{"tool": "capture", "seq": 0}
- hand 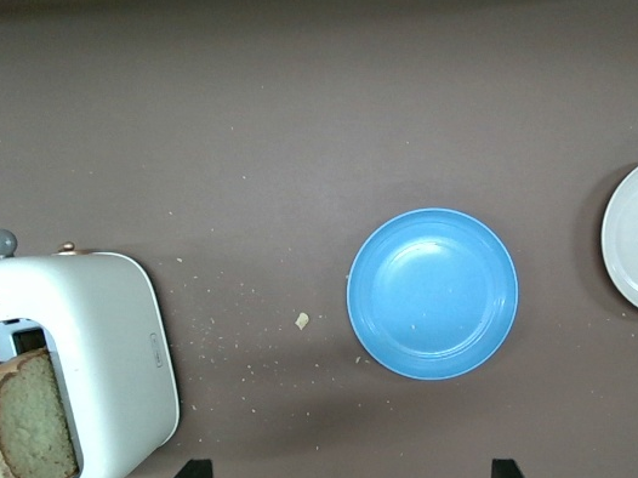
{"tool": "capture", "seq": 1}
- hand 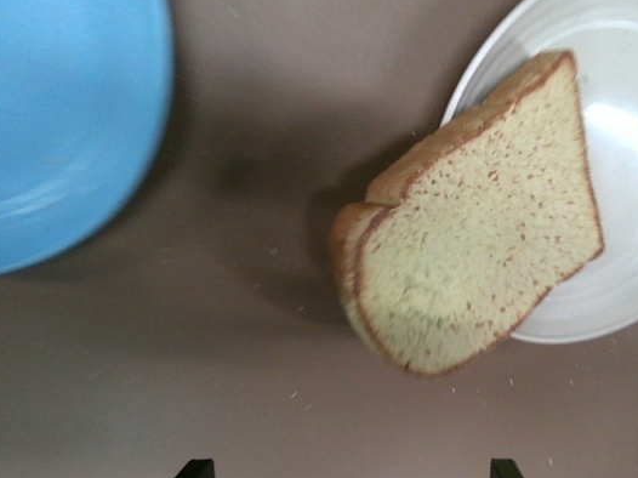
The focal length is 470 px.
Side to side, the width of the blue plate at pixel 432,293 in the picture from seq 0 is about 200 millimetres.
